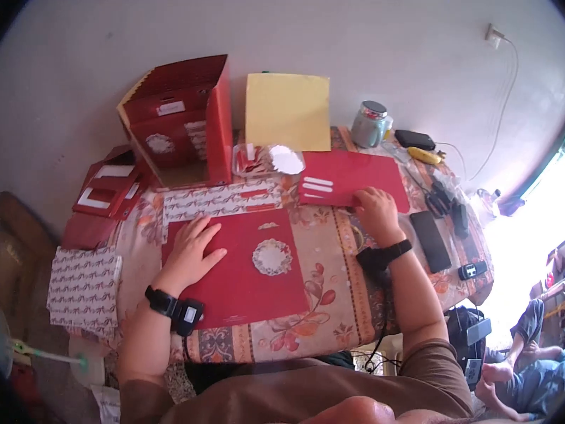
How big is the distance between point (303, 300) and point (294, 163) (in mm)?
292

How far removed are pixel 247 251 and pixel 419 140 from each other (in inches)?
26.14

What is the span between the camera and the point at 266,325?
0.333 meters

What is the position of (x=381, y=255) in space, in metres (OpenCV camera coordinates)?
(0.187, 0.083, 0.378)

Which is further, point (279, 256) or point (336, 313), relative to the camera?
point (279, 256)

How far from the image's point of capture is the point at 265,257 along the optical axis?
15.67 inches

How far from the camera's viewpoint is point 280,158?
1.586 feet

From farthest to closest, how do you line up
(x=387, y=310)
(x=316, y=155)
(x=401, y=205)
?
(x=316, y=155)
(x=401, y=205)
(x=387, y=310)

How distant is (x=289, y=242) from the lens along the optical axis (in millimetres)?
417

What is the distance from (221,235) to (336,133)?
44.7cm

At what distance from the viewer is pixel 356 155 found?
1.819 feet

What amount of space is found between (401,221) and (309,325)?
0.302m

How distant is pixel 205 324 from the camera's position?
0.326 m

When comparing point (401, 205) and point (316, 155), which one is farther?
point (316, 155)

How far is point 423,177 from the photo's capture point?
53.5 centimetres

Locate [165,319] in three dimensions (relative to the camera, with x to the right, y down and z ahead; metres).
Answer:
(-0.190, 0.175, 0.283)

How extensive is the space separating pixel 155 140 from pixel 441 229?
0.696m

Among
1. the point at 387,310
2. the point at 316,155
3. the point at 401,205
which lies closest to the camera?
the point at 387,310

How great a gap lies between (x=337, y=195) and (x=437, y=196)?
29.9 cm

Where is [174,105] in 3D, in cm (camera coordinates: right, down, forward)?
(-20.1, -19.5, 33.2)

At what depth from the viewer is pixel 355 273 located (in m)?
0.385

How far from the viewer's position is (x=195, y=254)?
342 mm

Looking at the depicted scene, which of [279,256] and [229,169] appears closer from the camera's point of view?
[279,256]
